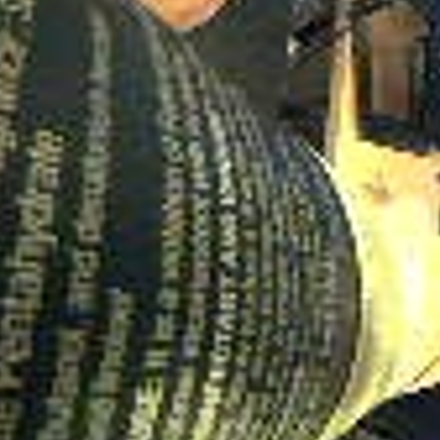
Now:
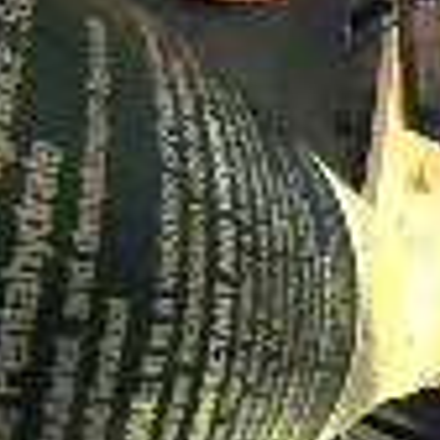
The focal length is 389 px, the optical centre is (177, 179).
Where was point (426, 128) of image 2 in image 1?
[384, 137]
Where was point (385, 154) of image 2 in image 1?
[340, 165]
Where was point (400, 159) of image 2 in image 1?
[357, 169]
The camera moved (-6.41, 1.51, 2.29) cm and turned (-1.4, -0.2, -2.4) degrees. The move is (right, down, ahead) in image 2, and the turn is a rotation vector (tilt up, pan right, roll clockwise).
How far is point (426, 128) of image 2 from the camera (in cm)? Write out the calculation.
Match in image 1: (384, 137)
Lens distortion: too large to triangulate
Depth by eye ≈ 57.6 cm
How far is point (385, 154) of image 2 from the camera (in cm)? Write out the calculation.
Match in image 1: (340, 165)
Lens distortion: too large to triangulate
Depth by eye ≈ 51.7 cm
